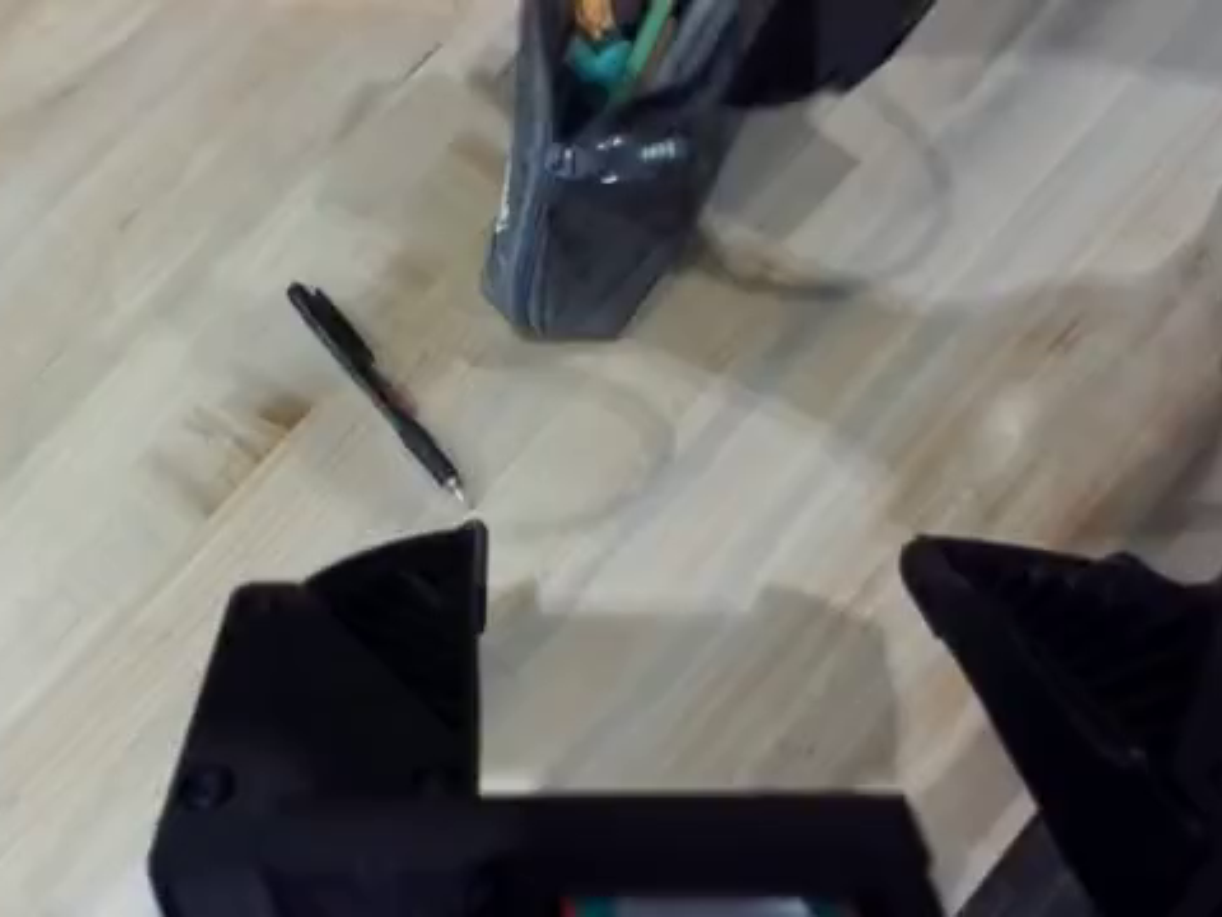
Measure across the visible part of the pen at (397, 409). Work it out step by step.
Real size: about 13.5 cm
Edge pixels: (296, 283), (465, 493)
Size in pixels = sqrt((465 - 296)^2 + (493 - 283)^2) = 270 px
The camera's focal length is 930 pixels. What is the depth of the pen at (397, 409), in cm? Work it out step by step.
Depth = focal length * real size / size in pixels = 930 * 13.5 / 270 = 46.5 cm
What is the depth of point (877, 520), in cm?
42.1
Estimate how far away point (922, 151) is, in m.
0.45
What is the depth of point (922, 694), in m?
0.41
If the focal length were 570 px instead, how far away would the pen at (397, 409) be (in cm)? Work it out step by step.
Depth = focal length * real size / size in pixels = 570 * 13.5 / 270 = 28.5 cm
